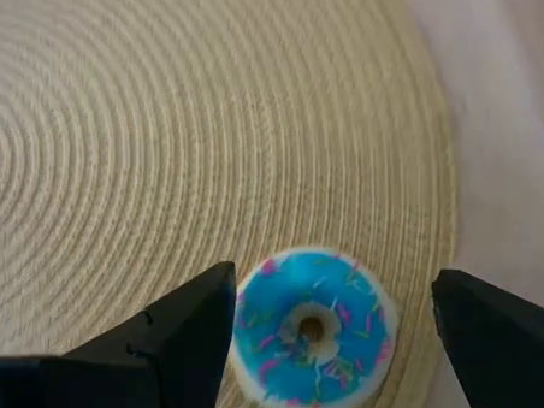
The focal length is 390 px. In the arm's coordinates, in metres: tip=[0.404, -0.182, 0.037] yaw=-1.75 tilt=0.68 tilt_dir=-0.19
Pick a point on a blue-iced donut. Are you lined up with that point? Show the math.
Blue-iced donut: at (317, 318)
Spot straight below the gripper: (338, 281)
Error right in the picture ≈ -0.006 m
Error up in the picture ≈ -0.010 m
Picture right, in the arm's axes = (cos(yaw), sin(yaw)) = (cos(-1.75), sin(-1.75)) = (-0.178, -0.984)
Picture up, in the arm's axes = (-sin(yaw), cos(yaw)) = (0.984, -0.178)
Move = error right · picture right + error up · picture up = -0.006 · (-0.178, -0.984) + (-0.010) · (0.984, -0.178) = (-0.009, 0.008) m
Goal = tip + move = (0.404, -0.182) + (-0.009, 0.008) = (0.395, -0.174) m
Distance to move = √((-0.009)² + 0.008²) = 0.012 m
Lined up (within 0.02 m)? 0.012 < 0.02, so yes
